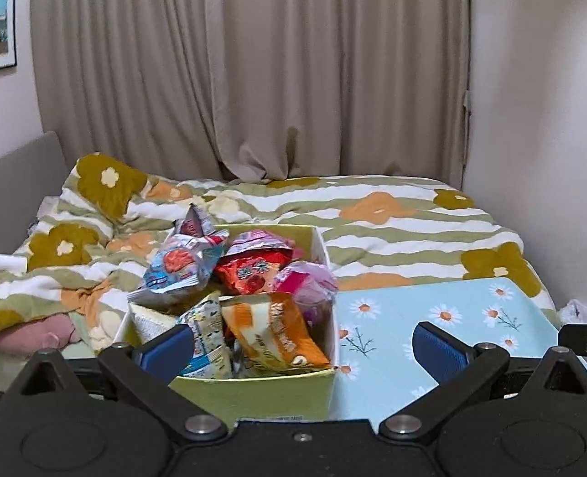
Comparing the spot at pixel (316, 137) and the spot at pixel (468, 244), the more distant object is the spot at pixel (316, 137).
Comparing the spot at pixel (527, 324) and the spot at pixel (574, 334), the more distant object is the spot at pixel (527, 324).
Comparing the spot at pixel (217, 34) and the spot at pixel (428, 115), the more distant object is the spot at pixel (428, 115).
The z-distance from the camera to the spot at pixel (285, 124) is 145 centimeters.
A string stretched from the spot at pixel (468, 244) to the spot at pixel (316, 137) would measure 85 centimeters.
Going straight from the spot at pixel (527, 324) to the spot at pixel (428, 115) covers 129 centimeters.
